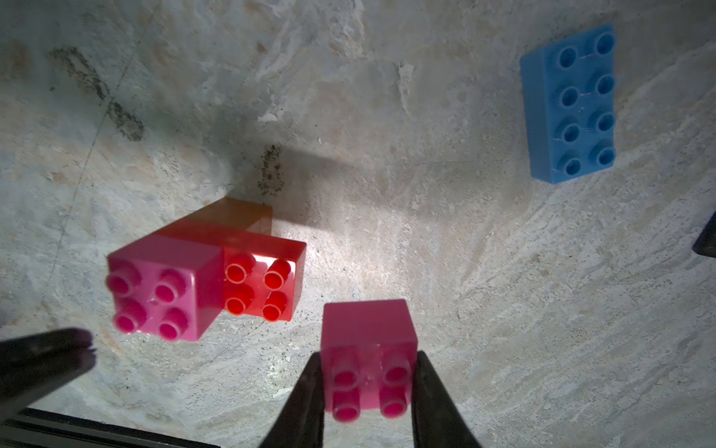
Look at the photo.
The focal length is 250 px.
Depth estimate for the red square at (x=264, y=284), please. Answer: roughly 0.108m
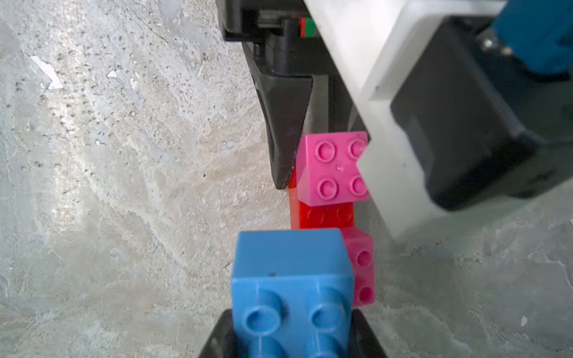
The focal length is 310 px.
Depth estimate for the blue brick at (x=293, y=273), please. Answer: roughly 0.083m
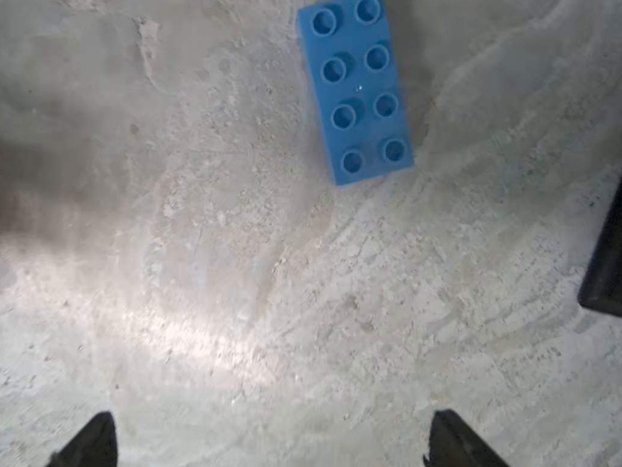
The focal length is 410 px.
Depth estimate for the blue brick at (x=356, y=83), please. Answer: roughly 0.149m
